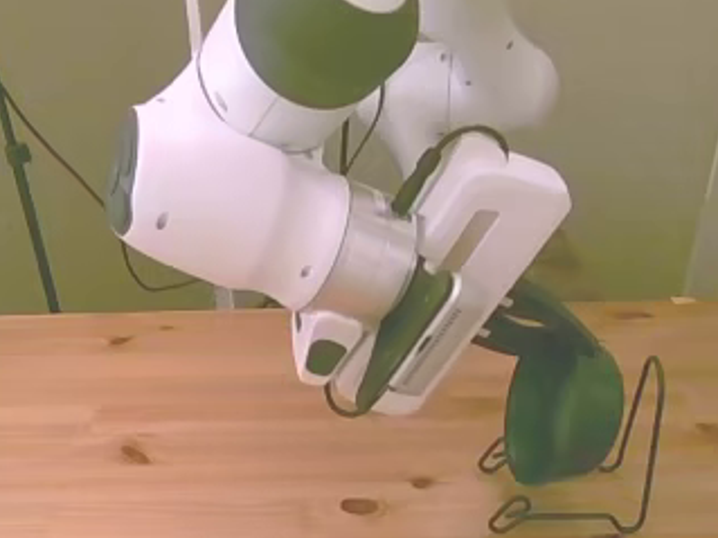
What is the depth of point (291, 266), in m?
0.510
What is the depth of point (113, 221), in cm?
50.4
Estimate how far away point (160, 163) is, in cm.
47.3
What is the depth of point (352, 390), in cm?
60.5
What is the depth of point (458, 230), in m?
0.529
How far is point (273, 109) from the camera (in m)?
0.496
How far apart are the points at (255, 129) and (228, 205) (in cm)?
6.2
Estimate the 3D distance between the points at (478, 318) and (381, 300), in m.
0.083
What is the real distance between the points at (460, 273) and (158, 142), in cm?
19.9
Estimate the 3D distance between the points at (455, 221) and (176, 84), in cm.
18.3
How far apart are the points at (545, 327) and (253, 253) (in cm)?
21.7
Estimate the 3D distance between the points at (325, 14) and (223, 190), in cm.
10.4
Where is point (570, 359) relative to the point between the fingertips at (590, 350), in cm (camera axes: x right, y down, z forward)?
-1.7, 0.7, -1.0
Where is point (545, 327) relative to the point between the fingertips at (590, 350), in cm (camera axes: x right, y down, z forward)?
-4.0, -1.4, -3.2
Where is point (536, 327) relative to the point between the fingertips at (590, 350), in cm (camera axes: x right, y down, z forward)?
-4.6, -1.4, -3.3
